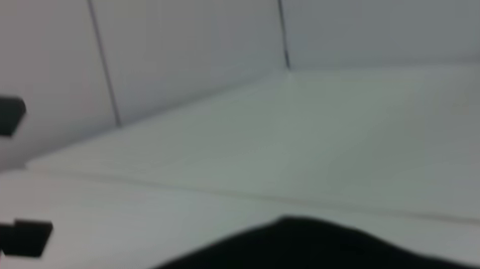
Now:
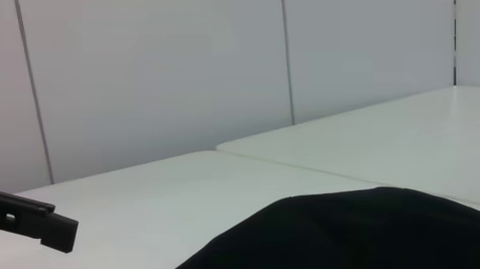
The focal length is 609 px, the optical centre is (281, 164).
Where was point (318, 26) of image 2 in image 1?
[133, 18]
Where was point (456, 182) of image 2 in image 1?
[280, 183]
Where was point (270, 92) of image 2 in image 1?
[87, 94]
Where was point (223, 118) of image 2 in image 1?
[32, 129]
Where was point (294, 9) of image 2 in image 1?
[103, 1]
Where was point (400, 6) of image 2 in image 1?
out of view
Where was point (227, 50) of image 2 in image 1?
[27, 52]
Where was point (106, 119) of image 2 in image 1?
out of view
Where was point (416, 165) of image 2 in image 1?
[242, 166]
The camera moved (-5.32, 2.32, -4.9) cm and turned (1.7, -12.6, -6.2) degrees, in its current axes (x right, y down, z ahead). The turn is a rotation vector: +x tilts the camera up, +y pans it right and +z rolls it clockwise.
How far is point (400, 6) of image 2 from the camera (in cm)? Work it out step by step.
Same point in image 1: out of view, so can't triangulate
Estimated depth ≈ 113.4 cm
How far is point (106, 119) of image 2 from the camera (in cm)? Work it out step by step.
Same point in image 1: out of view, so can't triangulate
Estimated depth ≈ 85.6 cm
